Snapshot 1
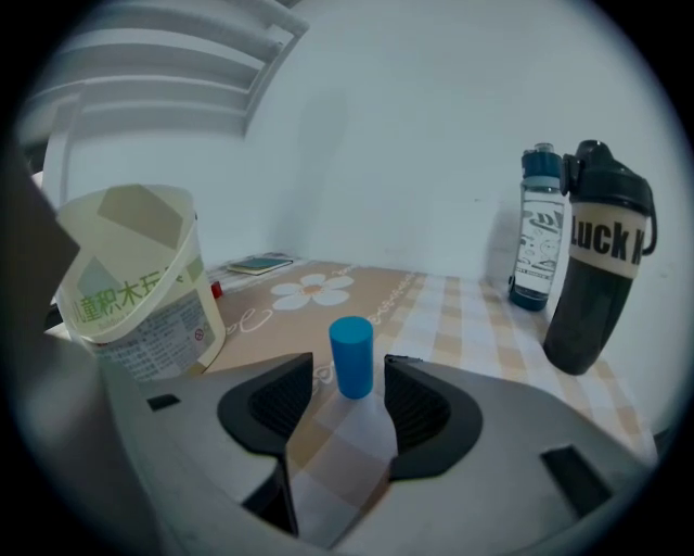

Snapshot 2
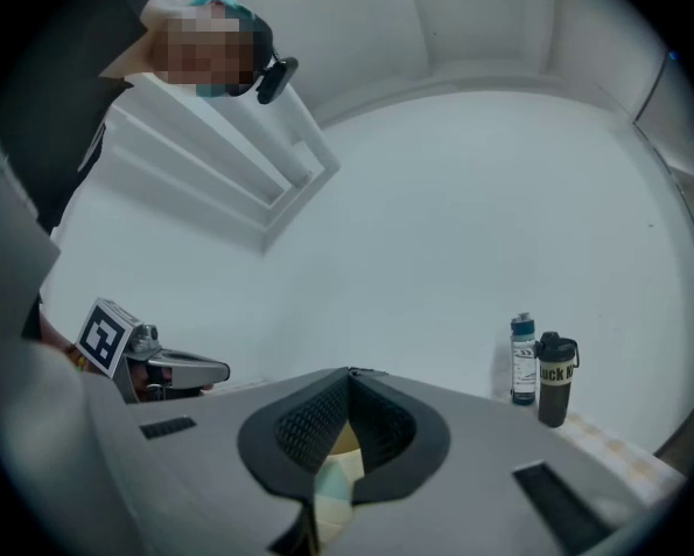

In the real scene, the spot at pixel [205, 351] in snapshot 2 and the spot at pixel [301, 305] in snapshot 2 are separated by 48.0 cm, point to point.
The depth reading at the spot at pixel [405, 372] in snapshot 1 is 6.8 cm.
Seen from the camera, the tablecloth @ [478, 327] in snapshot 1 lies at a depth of 17.1 cm.
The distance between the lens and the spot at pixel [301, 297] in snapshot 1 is 29.4 cm.
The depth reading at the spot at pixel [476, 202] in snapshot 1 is 27.9 cm.
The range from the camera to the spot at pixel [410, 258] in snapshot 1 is 40.1 cm.
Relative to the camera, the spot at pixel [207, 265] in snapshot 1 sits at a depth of 65.8 cm.
